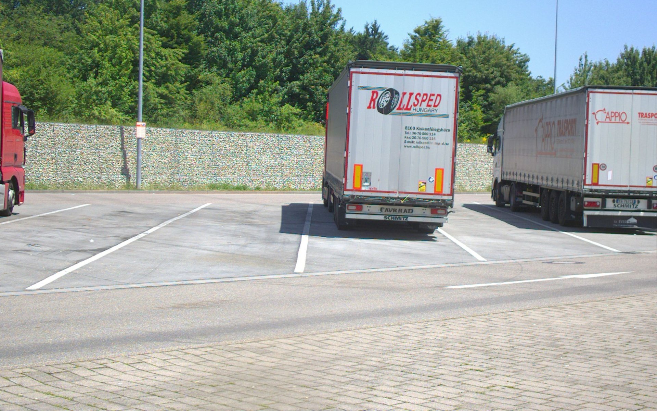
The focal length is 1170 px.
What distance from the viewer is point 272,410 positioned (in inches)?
275

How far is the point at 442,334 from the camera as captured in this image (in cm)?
1042

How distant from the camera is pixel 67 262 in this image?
1893 centimetres

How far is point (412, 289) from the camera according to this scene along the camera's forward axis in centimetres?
1610

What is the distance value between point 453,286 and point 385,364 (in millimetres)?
7880

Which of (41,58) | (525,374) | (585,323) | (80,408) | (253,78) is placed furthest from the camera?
(253,78)

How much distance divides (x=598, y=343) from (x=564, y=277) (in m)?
8.33

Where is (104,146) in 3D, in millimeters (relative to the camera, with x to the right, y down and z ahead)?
(-8971, -2226, 47466)

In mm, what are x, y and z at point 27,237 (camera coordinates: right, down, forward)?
(-5921, 713, 23264)

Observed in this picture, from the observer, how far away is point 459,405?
7.39 metres

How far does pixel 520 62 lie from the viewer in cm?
7111

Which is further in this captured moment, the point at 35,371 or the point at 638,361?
the point at 638,361

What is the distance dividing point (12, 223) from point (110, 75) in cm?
2454

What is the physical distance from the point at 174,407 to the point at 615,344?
15.1ft

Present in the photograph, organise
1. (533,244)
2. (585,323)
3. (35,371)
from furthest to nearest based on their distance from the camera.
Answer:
(533,244) > (585,323) > (35,371)

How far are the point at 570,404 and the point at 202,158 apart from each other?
4395cm

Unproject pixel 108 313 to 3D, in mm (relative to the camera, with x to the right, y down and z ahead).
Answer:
(-2365, 1217, 12753)

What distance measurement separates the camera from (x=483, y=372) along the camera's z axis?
8.62 meters

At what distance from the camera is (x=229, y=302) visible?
14190 mm

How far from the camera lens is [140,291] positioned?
1561cm

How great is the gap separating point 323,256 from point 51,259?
524 centimetres

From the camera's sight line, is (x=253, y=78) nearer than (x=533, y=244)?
No

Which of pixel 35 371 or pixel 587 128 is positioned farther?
pixel 587 128
